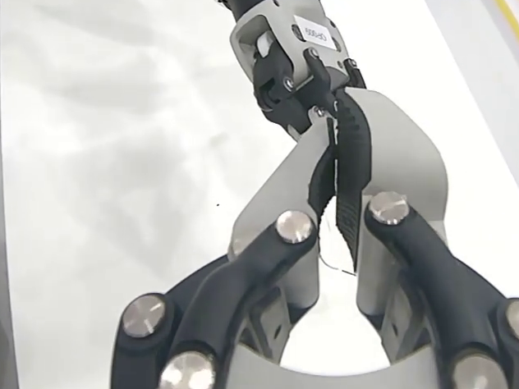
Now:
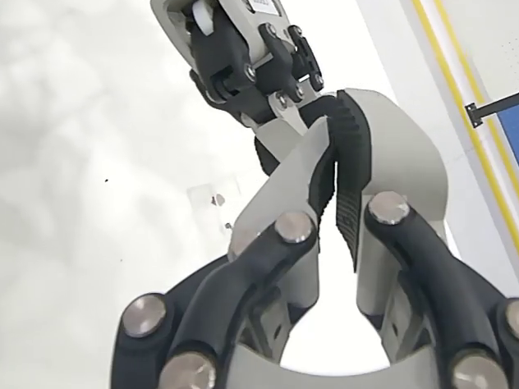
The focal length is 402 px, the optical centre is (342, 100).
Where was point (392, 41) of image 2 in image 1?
[509, 100]
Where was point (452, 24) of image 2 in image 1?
out of view
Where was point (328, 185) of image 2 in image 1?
on the gripper
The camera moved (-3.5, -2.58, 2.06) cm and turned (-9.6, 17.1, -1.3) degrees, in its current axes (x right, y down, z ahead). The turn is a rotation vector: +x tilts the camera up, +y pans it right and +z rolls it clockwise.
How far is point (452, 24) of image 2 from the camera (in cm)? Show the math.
Same point in image 1: out of view, so can't triangulate
Depth ≈ 210.7 cm
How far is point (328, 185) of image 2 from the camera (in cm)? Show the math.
Same point in image 1: it moves with the camera, so can't triangulate
Depth ≈ 11.4 cm
